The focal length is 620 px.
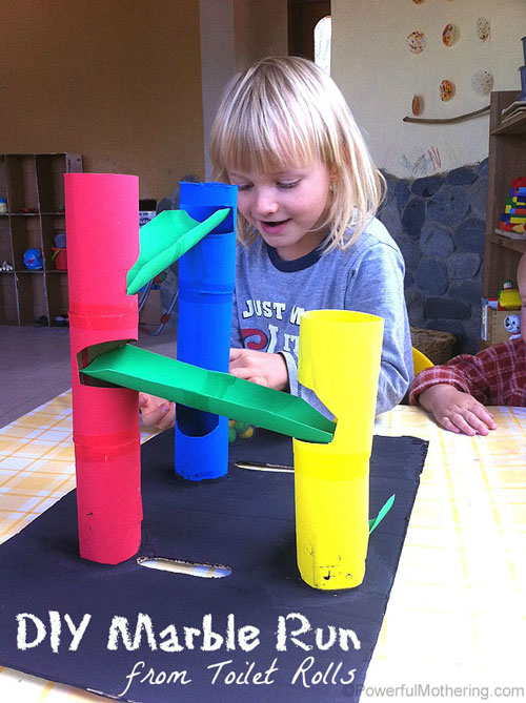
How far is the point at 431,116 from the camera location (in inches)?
111

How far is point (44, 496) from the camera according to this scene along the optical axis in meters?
0.57

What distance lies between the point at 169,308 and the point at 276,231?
11.4 feet

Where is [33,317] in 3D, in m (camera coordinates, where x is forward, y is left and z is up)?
(4.77, 1.78, 0.26)

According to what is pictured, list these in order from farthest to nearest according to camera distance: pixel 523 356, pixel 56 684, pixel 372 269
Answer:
pixel 523 356 → pixel 372 269 → pixel 56 684

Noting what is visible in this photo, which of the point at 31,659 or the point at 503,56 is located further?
the point at 503,56

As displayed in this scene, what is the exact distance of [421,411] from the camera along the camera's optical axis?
847 millimetres

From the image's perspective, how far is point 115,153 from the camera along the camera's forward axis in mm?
4383

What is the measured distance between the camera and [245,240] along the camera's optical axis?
109 cm

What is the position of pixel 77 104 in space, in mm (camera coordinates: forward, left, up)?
(4375, 1315, 1751)

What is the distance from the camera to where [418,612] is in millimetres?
402

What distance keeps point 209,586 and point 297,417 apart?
5.4 inches

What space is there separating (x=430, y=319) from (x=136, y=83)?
2.66m

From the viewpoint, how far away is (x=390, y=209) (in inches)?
122

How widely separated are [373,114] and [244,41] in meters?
1.38

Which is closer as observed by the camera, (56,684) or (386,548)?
(56,684)

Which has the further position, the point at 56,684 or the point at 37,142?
the point at 37,142

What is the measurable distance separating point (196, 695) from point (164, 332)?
3915 mm

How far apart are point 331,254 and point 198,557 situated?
617 millimetres

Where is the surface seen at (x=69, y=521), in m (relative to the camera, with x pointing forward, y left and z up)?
(0.52, 0.16, -0.14)

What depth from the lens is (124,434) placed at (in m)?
0.45

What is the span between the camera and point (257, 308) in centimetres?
104

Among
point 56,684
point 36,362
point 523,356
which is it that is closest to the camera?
point 56,684
